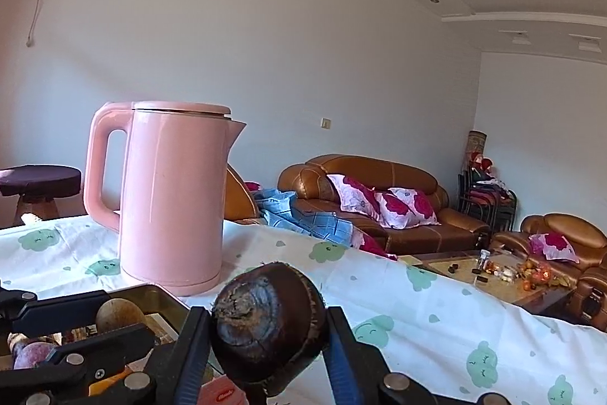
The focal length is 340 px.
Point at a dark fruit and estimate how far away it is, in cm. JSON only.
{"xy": [268, 337], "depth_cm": 10.2}
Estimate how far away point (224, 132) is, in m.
0.384
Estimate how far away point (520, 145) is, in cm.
326.0
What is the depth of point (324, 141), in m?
2.949
